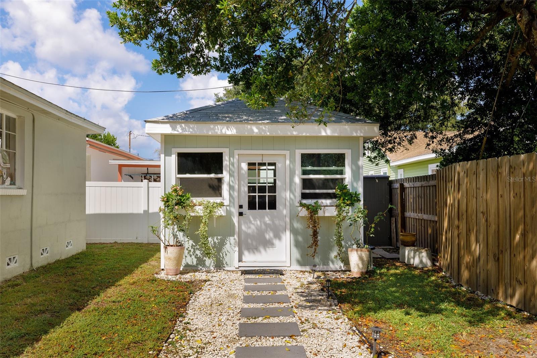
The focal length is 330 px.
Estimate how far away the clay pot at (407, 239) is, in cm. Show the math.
Opposite edges: (399, 239), (416, 239)
Physical size ≈ 36.1 cm
Size in pixels = 416 - 399 = 17 px
Distance from the camera = focal length * physical size / size in pixels = 330 * 36.1 / 17 = 700.8 cm
